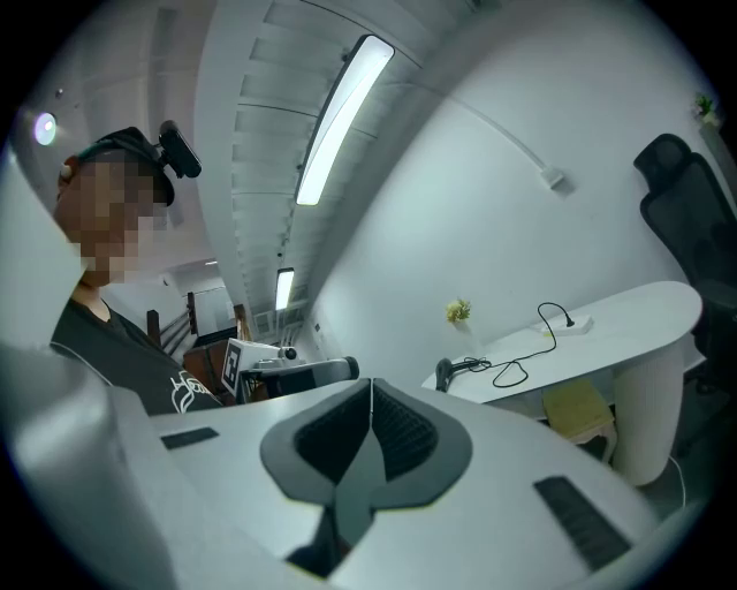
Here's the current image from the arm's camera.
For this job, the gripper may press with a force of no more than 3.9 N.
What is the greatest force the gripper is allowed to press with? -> 3.9 N
Distance, the dryer at (x=446, y=372) to point (x=212, y=279)? I need it in centimeters. No need to be exact. Tell me briefly. -> 481 centimetres
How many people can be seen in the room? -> There is one person.
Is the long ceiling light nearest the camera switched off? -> No, it is lit up.
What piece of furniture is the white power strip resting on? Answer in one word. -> Table
